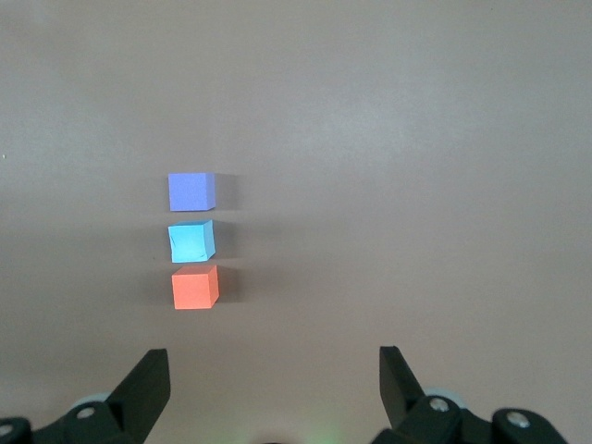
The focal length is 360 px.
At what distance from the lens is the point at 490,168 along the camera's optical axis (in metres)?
0.616

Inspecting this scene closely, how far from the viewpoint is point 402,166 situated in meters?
0.619

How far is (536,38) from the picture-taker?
0.581 m

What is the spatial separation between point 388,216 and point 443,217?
0.096 m

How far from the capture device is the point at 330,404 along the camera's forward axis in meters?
0.693

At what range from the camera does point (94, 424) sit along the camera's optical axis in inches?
3.87

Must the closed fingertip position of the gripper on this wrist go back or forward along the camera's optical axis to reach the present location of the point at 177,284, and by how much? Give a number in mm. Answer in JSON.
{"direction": "forward", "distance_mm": 435}

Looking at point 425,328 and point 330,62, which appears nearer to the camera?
point 330,62

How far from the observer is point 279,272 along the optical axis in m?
0.654

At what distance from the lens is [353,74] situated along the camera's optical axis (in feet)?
1.956

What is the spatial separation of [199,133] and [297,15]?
25.4 centimetres

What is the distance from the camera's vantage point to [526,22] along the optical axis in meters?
0.578

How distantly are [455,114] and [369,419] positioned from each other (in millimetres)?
590

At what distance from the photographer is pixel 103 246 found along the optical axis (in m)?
0.652

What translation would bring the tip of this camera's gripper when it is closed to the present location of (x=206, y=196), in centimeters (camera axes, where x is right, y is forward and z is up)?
(-13.5, 40.6, 10.3)

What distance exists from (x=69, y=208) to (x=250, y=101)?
0.379 metres

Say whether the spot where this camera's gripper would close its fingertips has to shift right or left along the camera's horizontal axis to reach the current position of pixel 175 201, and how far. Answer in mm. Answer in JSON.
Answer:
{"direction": "left", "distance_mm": 186}

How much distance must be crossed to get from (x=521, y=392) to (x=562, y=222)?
334 millimetres

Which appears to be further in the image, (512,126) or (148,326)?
(148,326)

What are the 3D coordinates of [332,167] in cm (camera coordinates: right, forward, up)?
(5.9, 62.2, 9.6)

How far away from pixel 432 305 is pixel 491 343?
138 millimetres

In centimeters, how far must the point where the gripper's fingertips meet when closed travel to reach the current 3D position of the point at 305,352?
54.7

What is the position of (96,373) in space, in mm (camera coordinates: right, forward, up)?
(-393, 691, -292)

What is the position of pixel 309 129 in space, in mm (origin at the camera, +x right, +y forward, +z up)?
(19, 613, 160)

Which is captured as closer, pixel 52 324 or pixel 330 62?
pixel 330 62
